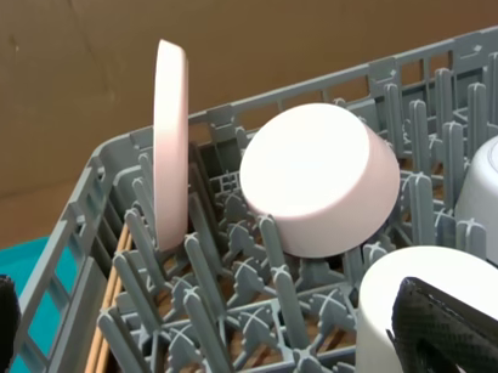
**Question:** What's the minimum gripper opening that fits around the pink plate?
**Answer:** Roughly 2.3 centimetres.

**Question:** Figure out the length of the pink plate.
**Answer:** Roughly 15.9 centimetres.

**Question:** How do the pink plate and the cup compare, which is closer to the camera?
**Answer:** The cup.

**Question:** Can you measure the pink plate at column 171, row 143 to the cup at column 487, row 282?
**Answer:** Roughly 18.4 centimetres.

